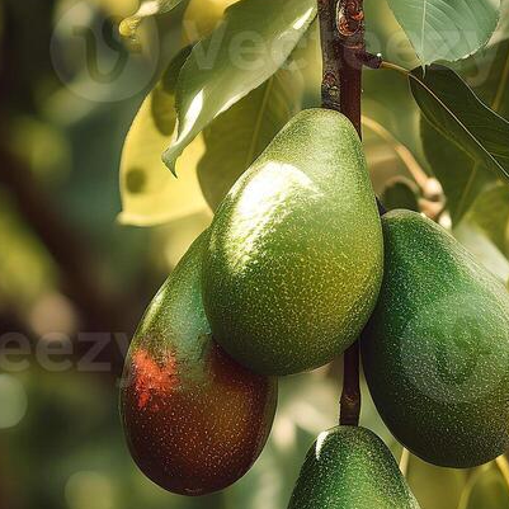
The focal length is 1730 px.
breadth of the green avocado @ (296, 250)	6.4cm
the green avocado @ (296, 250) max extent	9.9cm
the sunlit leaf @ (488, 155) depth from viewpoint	66.9cm
